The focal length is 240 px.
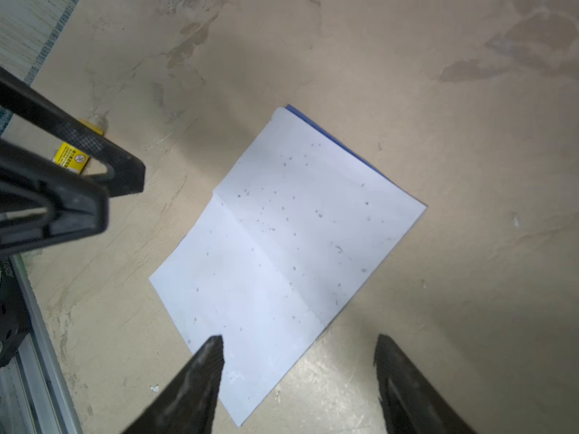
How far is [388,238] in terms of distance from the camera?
140 millimetres

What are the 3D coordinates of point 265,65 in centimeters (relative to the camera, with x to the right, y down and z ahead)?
(-2.0, -12.0, 20.7)

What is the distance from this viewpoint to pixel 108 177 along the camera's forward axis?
0.121 m

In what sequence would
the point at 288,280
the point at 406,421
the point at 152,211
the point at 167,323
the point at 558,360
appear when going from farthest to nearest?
the point at 152,211 > the point at 167,323 > the point at 288,280 > the point at 558,360 > the point at 406,421

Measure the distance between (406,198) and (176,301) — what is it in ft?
0.599

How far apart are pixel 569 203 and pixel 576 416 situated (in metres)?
0.085

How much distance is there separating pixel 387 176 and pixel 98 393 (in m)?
0.283

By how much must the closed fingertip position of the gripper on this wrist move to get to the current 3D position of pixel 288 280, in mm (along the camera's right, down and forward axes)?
(-3, -10, 66)

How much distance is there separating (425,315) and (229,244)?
135 mm

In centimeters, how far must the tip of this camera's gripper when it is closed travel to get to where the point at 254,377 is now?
8.3

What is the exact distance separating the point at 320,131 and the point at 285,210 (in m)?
0.058

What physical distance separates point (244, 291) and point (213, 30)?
9.38 inches

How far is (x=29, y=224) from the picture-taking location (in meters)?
0.077

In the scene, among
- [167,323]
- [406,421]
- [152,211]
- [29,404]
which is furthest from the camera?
[29,404]

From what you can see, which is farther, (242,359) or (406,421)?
(242,359)

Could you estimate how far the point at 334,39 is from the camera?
0.598ft

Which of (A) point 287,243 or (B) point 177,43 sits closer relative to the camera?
(A) point 287,243

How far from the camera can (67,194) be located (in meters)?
0.079

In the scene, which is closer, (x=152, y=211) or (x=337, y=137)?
(x=337, y=137)

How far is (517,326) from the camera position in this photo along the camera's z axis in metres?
0.109

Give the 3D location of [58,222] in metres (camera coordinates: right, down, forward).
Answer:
(-0.073, 0.002, 0.081)

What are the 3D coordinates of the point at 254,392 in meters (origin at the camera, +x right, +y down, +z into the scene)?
(-0.022, 0.104, 0.157)

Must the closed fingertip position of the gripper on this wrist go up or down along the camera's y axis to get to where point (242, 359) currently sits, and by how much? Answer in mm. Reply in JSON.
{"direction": "down", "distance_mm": 39}

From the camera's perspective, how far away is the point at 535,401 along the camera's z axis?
0.102 metres

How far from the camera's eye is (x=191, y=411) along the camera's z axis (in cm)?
7.1

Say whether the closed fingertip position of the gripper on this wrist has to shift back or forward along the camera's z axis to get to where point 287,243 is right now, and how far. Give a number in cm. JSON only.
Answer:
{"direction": "forward", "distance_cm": 7.2}

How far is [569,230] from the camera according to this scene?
107 millimetres
